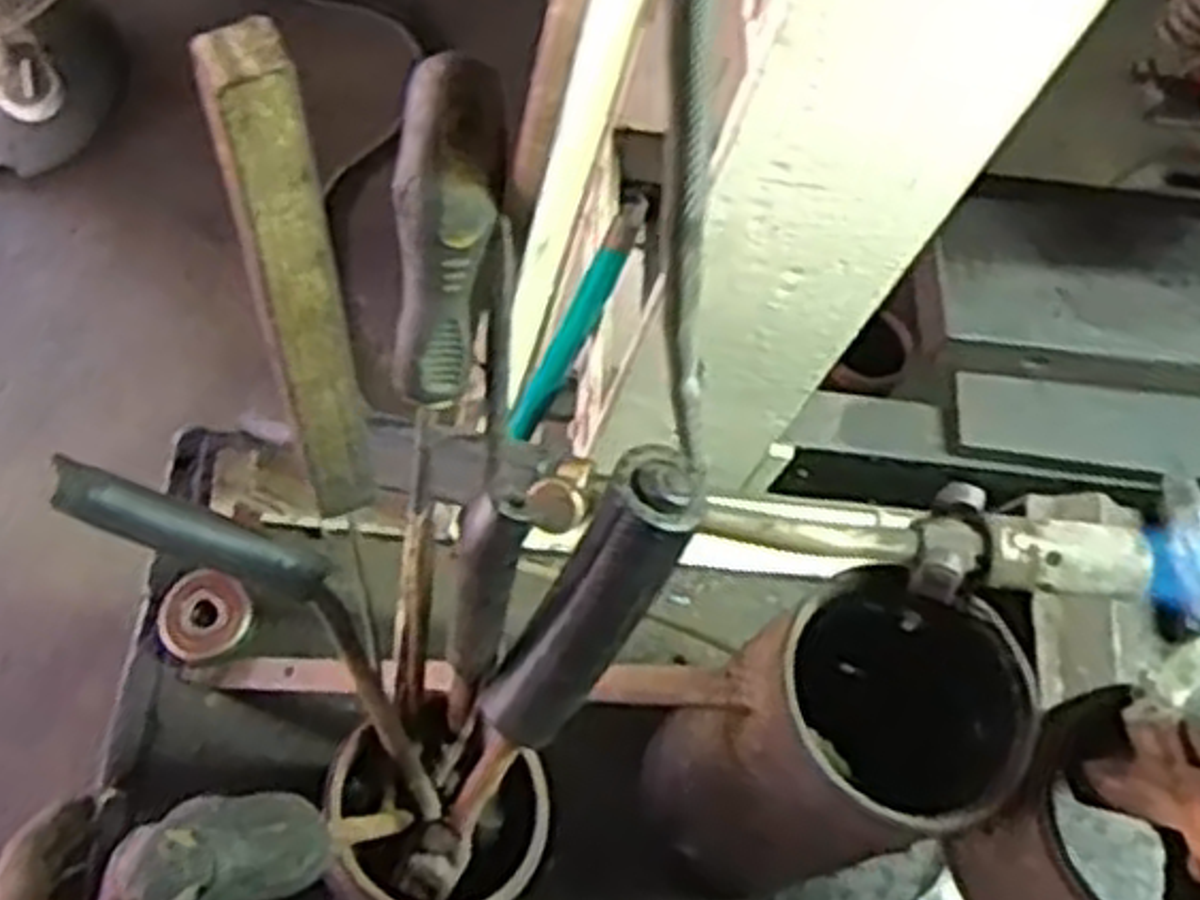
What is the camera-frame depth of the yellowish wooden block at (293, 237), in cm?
34.5
